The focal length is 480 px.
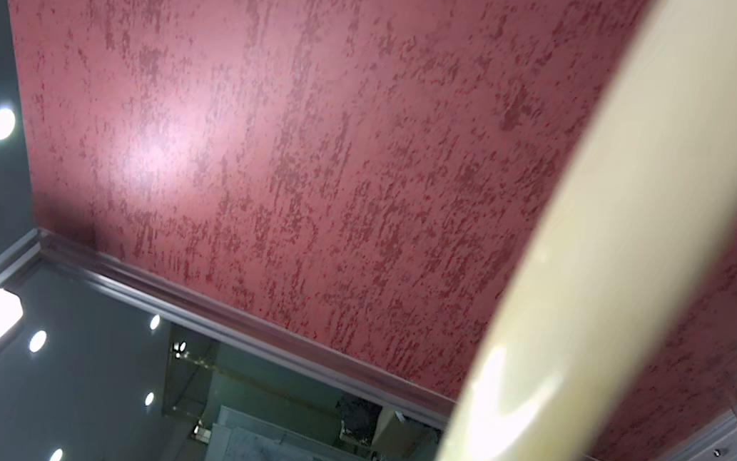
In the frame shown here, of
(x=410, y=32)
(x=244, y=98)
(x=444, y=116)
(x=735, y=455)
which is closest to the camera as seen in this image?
(x=410, y=32)

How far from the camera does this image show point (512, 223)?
0.52 metres

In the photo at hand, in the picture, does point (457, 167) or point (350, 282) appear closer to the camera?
point (457, 167)

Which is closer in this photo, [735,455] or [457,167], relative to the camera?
[457,167]

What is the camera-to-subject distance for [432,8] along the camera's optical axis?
0.42 metres

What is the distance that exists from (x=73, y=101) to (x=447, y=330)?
1.628 feet

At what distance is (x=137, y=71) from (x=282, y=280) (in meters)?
0.27

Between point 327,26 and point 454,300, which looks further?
point 454,300

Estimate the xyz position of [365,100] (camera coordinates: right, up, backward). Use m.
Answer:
(0.000, 0.117, -0.483)

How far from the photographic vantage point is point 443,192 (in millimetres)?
515

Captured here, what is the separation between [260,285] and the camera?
0.65m

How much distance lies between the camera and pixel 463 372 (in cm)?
65.8

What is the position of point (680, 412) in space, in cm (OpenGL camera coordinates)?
(42.7, -23.1, -60.6)

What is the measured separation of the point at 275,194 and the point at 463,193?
0.21 m

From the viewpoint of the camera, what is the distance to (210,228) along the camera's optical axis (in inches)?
24.24

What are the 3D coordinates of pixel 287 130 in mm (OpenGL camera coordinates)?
(-82, 95, -521)

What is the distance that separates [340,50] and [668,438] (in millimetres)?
654

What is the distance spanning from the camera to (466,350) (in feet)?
2.07

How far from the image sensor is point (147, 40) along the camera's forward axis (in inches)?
19.80

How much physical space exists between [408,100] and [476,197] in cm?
11.8

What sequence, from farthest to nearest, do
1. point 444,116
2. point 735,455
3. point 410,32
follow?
point 735,455 → point 444,116 → point 410,32

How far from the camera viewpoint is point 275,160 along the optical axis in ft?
1.78

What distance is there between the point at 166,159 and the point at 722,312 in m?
0.65
